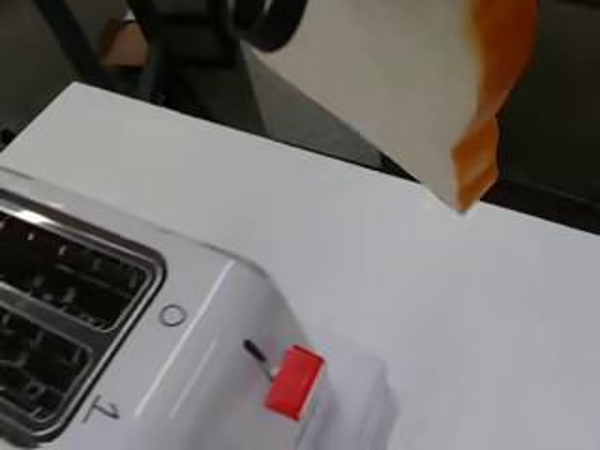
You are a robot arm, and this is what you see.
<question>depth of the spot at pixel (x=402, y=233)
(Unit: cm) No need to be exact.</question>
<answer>55 cm.</answer>
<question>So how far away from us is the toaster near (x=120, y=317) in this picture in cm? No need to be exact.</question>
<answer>28 cm.</answer>
